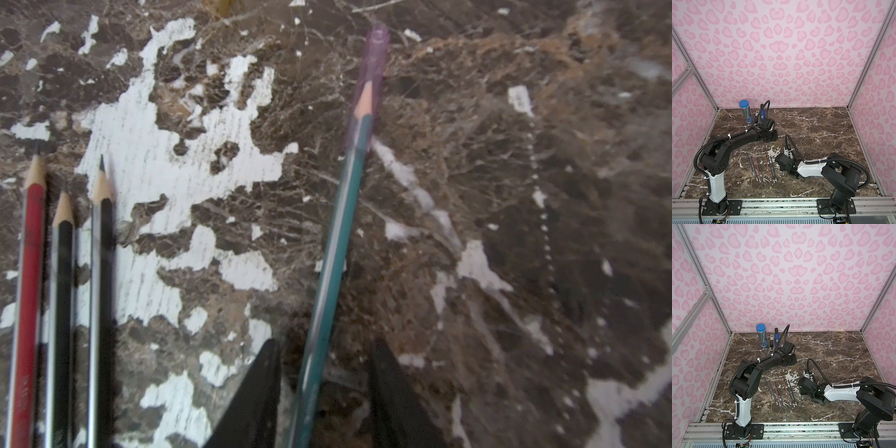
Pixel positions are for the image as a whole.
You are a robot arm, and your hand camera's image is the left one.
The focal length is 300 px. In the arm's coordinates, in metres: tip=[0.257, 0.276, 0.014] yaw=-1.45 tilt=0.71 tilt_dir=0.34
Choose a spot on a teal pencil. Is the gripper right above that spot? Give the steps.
Teal pencil: pixel (336, 240)
Going straight down, the gripper lands at: (323, 354)
Gap right in the image ≈ 0.004 m
Gap up in the image ≈ 0.034 m
Image right, in the arm's axes = (cos(yaw), sin(yaw)) = (cos(-1.45), sin(-1.45)) = (0.121, -0.993)
Image up, in the arm's axes = (-sin(yaw), cos(yaw)) = (0.993, 0.121)
Move = gap right * image right + gap up * image up = 0.004 * (0.121, -0.993) + 0.034 * (0.993, 0.121) = (0.034, 0.000) m
Target = tip + move = (0.257, 0.276) + (0.034, 0.000) = (0.291, 0.276) m
Distance to move = sqrt(0.034^2 + 0.000^2) = 0.034 m
Lined up (within 0.02 m)? 0.034 >= 0.02, so no
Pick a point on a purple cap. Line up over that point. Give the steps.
Purple cap: pixel (374, 55)
Going straight down, the gripper lands at: (323, 354)
Gap right in the image ≈ 0.019 m
Gap up in the image ≈ 0.100 m
Image right, in the arm's axes = (cos(yaw), sin(yaw)) = (cos(-1.45), sin(-1.45)) = (0.121, -0.993)
Image up, in the arm's axes = (-sin(yaw), cos(yaw)) = (0.993, 0.121)
Move = gap right * image right + gap up * image up = 0.019 * (0.121, -0.993) + 0.100 * (0.993, 0.121) = (0.102, -0.007) m
Target = tip + move = (0.257, 0.276) + (0.102, -0.007) = (0.359, 0.269) m
Distance to move = sqrt(0.102^2 + (-0.007)^2) = 0.102 m
Already lined up (within 0.02 m)? 0.102 >= 0.02, so no
